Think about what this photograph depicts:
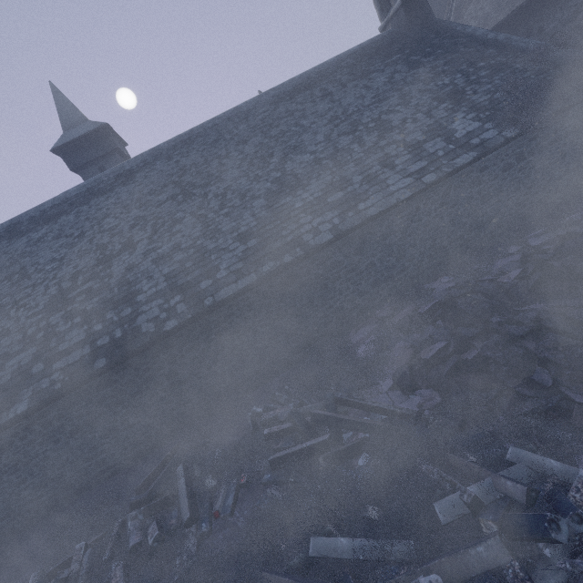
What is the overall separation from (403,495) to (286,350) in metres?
5.26

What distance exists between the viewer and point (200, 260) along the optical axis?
28.7 feet

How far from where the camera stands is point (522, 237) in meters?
8.78

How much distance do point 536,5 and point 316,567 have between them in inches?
873

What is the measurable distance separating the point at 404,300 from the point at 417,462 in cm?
500

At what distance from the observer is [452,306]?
6.58m

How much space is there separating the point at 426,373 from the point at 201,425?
6.00 metres

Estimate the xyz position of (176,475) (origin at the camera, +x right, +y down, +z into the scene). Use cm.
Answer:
(-270, 431, 684)

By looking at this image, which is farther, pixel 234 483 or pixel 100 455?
pixel 100 455

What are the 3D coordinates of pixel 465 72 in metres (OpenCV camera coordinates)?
(6.57, -8.25, 10.98)

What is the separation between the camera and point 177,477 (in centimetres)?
611

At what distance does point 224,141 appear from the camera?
12016mm

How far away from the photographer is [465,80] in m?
10.7

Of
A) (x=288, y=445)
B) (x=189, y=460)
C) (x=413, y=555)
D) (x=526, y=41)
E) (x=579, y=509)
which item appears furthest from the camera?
(x=526, y=41)

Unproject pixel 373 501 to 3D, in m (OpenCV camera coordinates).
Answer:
(1.13, 2.89, 4.01)

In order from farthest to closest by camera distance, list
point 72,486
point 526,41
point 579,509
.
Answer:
1. point 526,41
2. point 72,486
3. point 579,509

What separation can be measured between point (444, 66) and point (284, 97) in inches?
253

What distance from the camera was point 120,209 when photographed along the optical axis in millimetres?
11141

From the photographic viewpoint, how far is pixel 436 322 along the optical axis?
6.57 meters

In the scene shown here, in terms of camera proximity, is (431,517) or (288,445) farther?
(288,445)

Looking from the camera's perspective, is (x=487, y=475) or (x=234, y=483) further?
(x=234, y=483)

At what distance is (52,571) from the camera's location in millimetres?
5355

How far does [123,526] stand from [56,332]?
5575 mm
